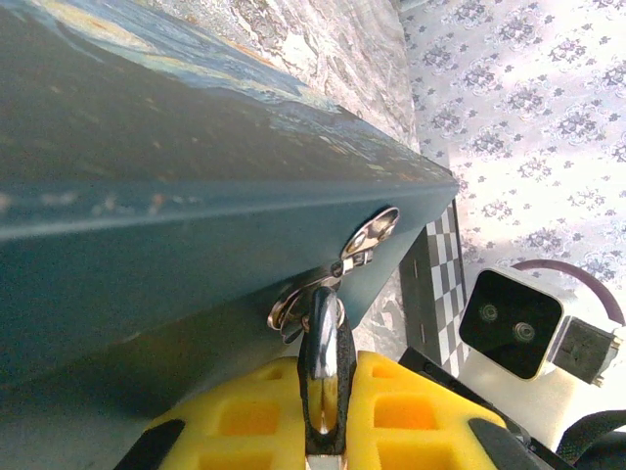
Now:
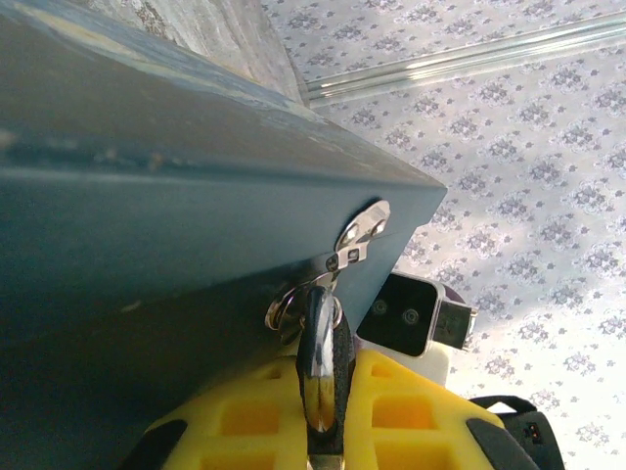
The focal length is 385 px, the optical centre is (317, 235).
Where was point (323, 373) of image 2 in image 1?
moved
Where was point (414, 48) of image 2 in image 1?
out of view
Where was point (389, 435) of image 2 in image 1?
on the gripper
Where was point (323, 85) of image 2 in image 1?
out of view
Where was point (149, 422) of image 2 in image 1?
on the gripper
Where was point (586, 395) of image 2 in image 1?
out of view
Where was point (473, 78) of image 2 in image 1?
out of view
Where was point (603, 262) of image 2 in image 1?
out of view
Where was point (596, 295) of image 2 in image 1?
out of view
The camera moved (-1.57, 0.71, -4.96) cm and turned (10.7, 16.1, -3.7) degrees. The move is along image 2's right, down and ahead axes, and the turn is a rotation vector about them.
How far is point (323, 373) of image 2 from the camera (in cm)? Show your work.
Match in image 1: it moved, so can't triangulate
Depth by eye ≈ 6.9 cm
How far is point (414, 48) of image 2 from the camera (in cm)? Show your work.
Match in image 1: out of view, so can't triangulate
Depth by eye ≈ 73.5 cm
